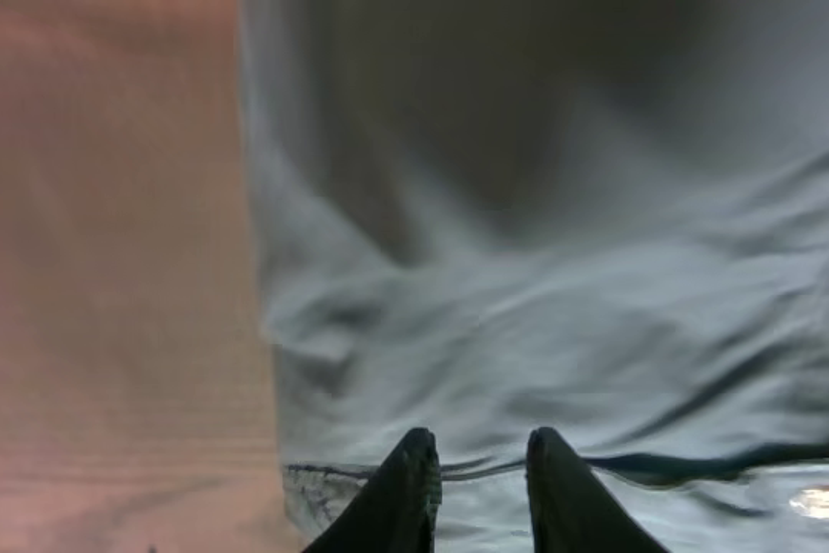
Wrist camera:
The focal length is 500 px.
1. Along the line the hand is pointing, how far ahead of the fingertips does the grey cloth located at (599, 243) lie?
around 10.8 cm
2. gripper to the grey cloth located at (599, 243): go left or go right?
right
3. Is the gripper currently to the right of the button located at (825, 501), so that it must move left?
no
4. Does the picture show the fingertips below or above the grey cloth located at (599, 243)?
below
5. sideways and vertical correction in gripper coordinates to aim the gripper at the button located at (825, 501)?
right: 18.1 cm, down: 14.9 cm
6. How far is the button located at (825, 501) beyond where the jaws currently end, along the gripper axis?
around 11.1 cm
